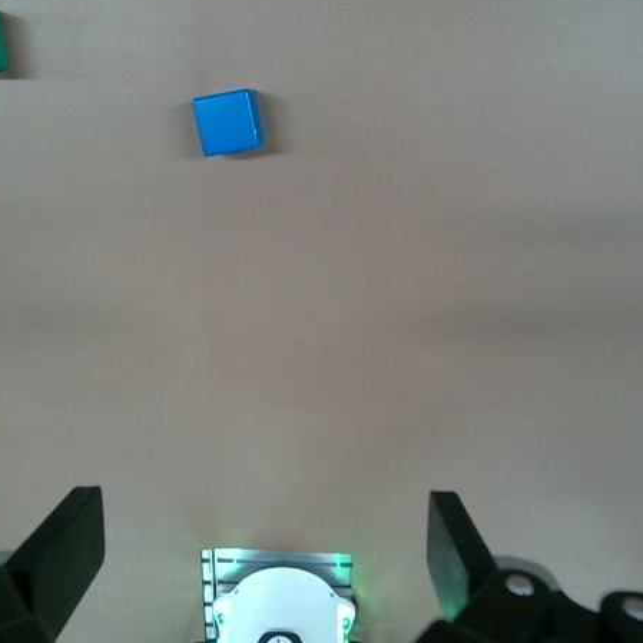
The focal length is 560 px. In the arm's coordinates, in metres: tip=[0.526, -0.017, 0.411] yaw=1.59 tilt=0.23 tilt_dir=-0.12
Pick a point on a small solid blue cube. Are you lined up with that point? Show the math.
Small solid blue cube: pixel (226, 116)
Where the gripper would land: (305, 223)
Gap right in the image ≈ -0.064 m
Gap up in the image ≈ 0.102 m
Image right, in the arm's axes = (cos(yaw), sin(yaw)) = (cos(1.59), sin(1.59)) = (-0.019, 1.000)
Image up, in the arm's axes = (-sin(yaw), cos(yaw)) = (-1.000, -0.019)
Move = gap right * image right + gap up * image up = -0.064 * (-0.019, 1.000) + 0.102 * (-1.000, -0.019) = (-0.101, -0.066) m
Target = tip + move = (0.526, -0.017) + (-0.101, -0.066) = (0.425, -0.083) m
Length of the move = sqrt((-0.101)^2 + (-0.066)^2) = 0.121 m
Lined up (within 0.02 m)? 0.121 >= 0.02, so no
